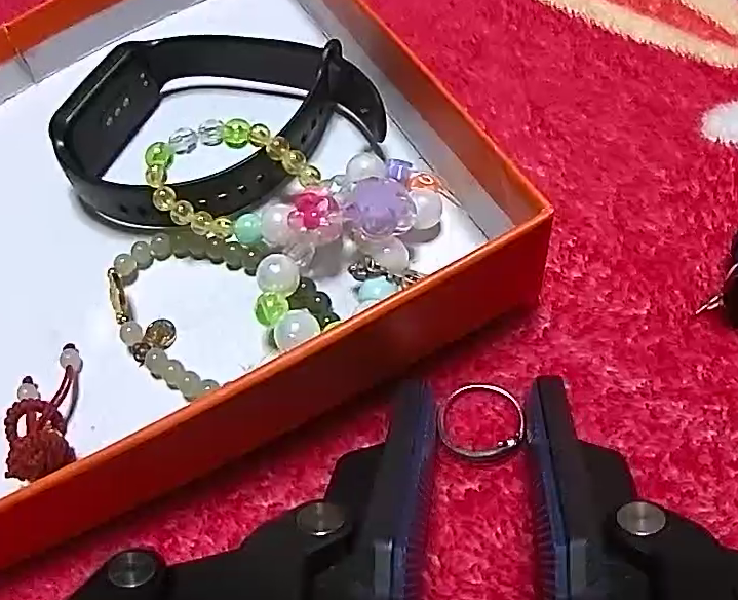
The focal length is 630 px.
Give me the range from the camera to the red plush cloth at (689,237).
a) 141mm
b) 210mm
a) 141mm
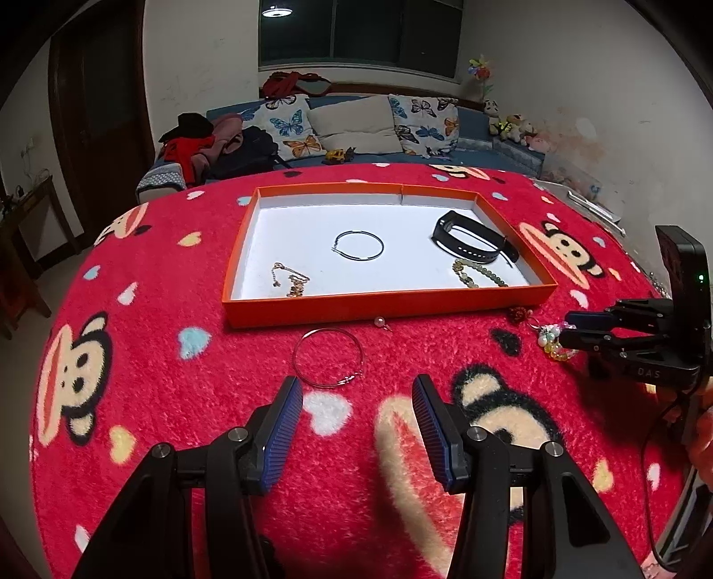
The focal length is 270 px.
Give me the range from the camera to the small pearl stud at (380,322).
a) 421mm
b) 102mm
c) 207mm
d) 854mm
c) 207mm
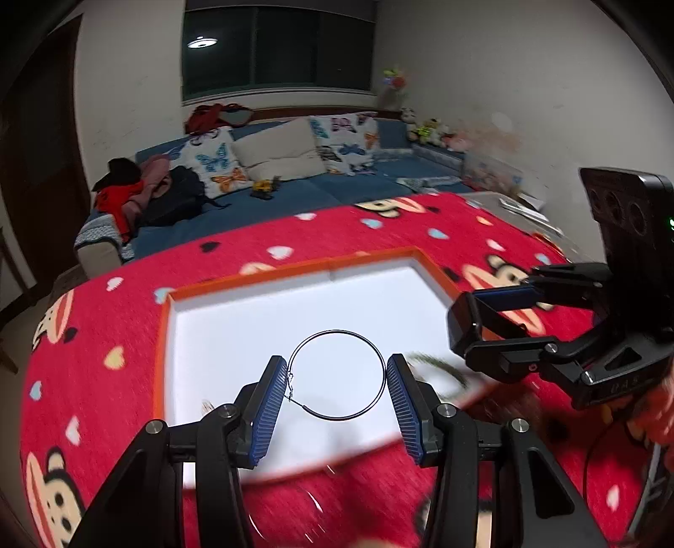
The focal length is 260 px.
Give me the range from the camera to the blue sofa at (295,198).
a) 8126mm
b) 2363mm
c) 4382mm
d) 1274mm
d) 1274mm
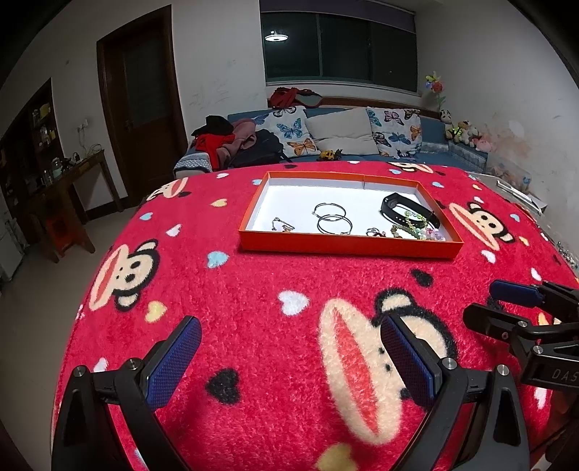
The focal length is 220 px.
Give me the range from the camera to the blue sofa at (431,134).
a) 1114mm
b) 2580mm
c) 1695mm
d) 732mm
c) 1695mm
